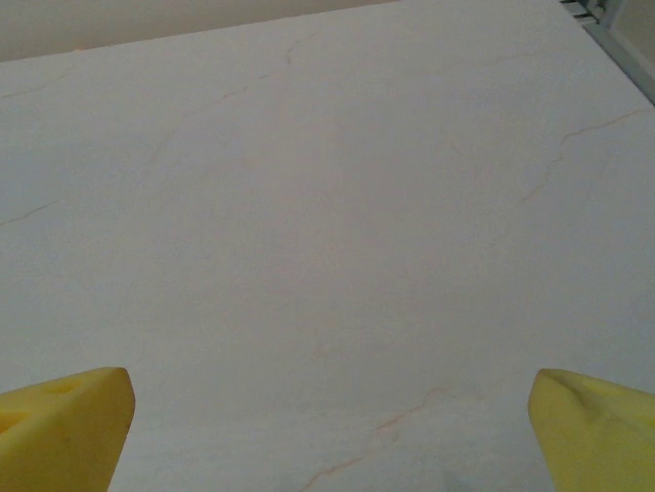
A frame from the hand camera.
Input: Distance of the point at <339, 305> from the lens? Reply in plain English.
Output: The point at <339, 305> appears at a camera distance of 202 mm.
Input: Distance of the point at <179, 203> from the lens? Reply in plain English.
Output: The point at <179, 203> appears at a camera distance of 257 mm.
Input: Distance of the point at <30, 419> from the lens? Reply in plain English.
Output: The point at <30, 419> appears at a camera distance of 68 mm.
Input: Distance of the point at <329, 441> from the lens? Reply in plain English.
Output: The point at <329, 441> appears at a camera distance of 167 mm.
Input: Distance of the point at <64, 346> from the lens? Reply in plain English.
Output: The point at <64, 346> appears at a camera distance of 207 mm.
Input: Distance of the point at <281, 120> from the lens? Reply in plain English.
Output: The point at <281, 120> appears at a camera distance of 295 mm.
